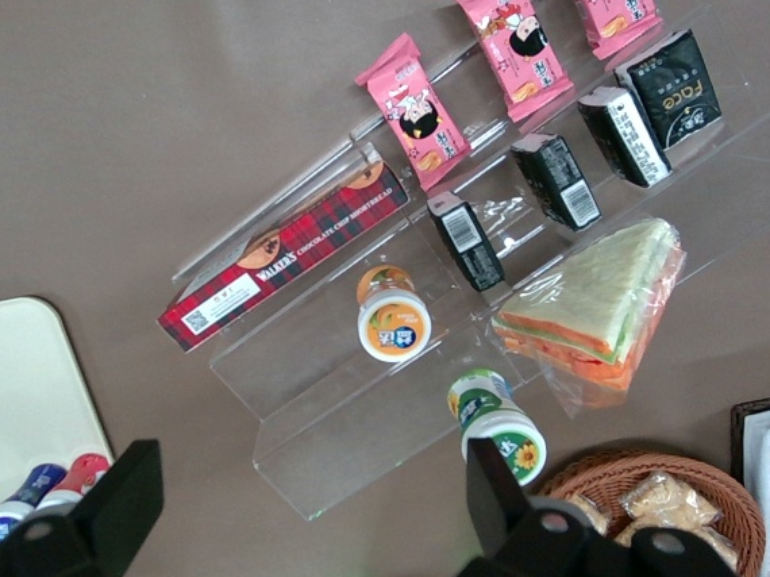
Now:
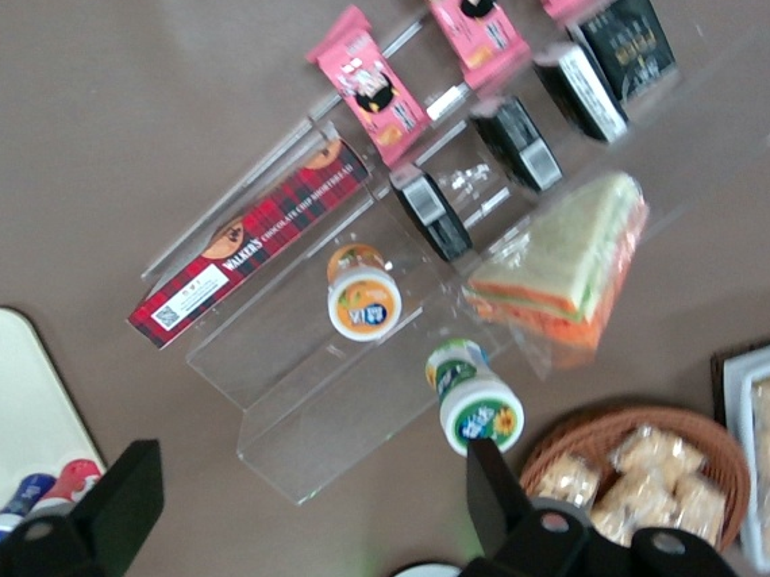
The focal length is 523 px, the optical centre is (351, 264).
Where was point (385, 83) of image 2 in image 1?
[430, 110]
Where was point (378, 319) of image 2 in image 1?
[407, 342]
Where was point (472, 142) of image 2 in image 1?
[509, 175]
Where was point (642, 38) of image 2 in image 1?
[690, 88]
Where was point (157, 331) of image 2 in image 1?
[185, 335]
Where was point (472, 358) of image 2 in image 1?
[496, 390]
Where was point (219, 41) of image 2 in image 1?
[270, 57]
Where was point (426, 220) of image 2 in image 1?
[461, 249]
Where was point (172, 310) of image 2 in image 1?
[202, 315]
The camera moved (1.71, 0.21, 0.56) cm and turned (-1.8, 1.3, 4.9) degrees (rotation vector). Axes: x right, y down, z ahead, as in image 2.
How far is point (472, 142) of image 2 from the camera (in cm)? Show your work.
Match in image 1: (509, 175)
Lens distortion: small
Without the rotation = (509, 175) rotated by (1.8, -1.3, -4.9) degrees = (488, 146)
Parallax in x = 488 - 472 = 16 px
Pixels from centre = 488 - 351 = 137 px
Depth = (focal length * move right - pixels from centre * move ahead) / parallax = (523 * 1.71 - 137 * 0.56) / 16 = (894.33 - 76.72) / 16 = 817.61 / 16 = 51.1 cm
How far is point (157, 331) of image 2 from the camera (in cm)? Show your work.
Match in image 1: (185, 335)
Lens distortion: small
Without the rotation = (185, 335) rotated by (1.8, -1.3, -4.9) degrees = (179, 333)
Parallax in x = 179 - 157 = 22 px
Pixels from centre = 179 - 351 = -172 px
Depth = (focal length * move right - pixels from centre * move ahead) / parallax = (523 * 1.71 - (-172) * 0.56) / 22 = (894.33 - (-96.32)) / 22 = 990.65 / 22 = 45.0 cm
